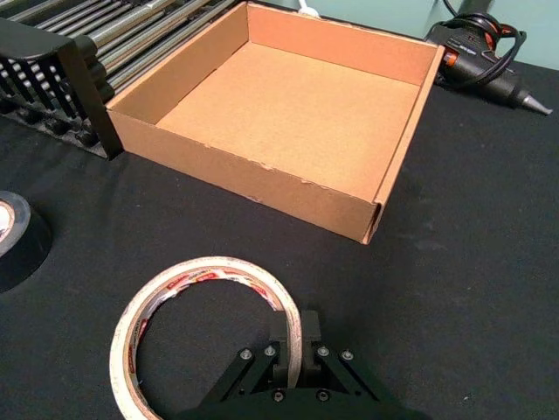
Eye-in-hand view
Q1. Estimate the distance from the camera to the silver tape near [13, 241].
A1. Depth: 188 millimetres.

Q2. what depth is the brown box near [289, 114] at
A2. Roughly 296 millimetres.

Q3. Distance from camera: which is greater, pixel [152, 115] or pixel [140, 381]?
A3. The more distant is pixel [152, 115].

Q4. Checking: how far is pixel [383, 230] from my camera right now?
A4. I'd estimate 223 millimetres.

